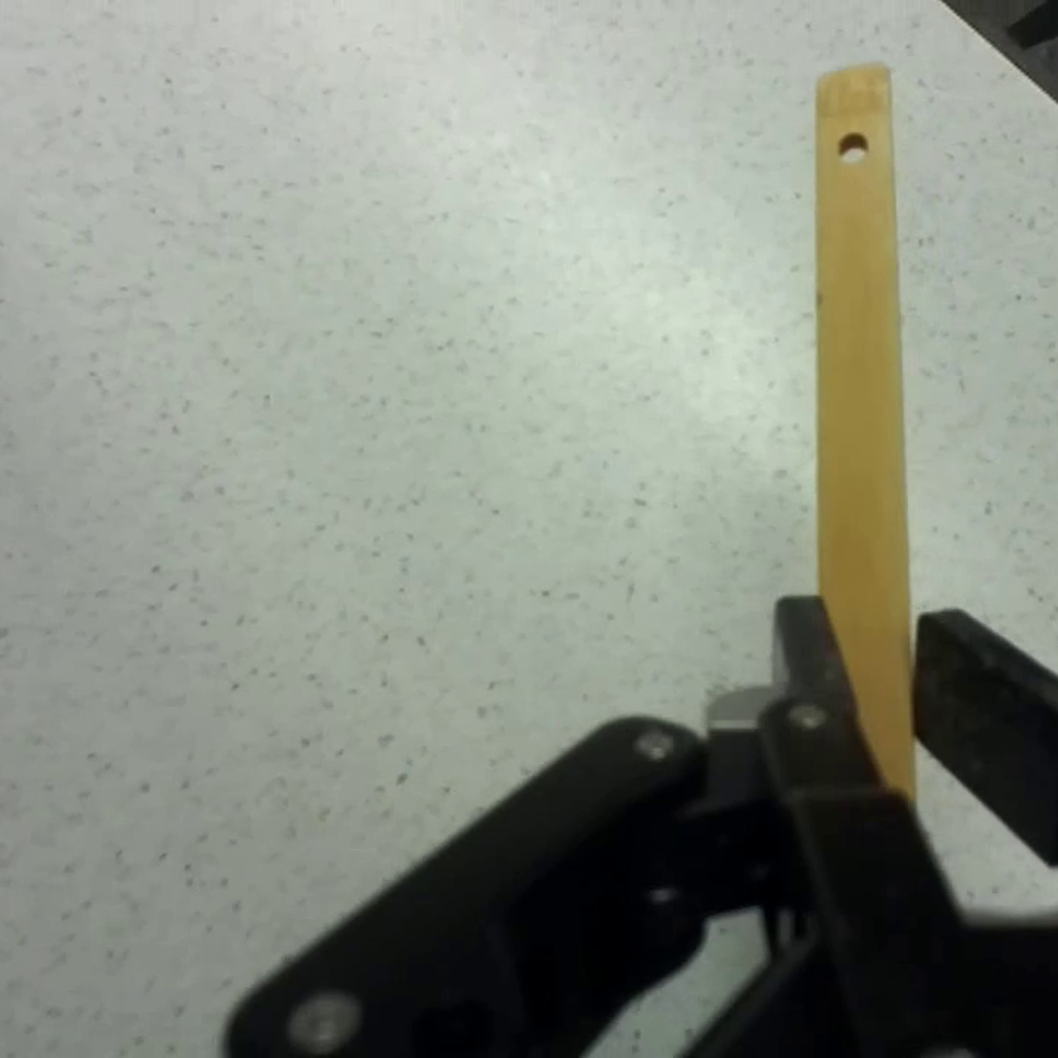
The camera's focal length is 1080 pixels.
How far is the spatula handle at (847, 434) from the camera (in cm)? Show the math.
True size ≈ 1.3 cm
Edges: (816, 436), (903, 433)
Apparent size = √((903 - 816)² + (436 - 433)²) = 87 px
Depth = focal length · true size / apparent size = 1080 · 1.3 / 87 = 16.1 cm
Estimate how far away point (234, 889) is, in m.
0.239
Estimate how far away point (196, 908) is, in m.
0.238
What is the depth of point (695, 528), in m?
0.262
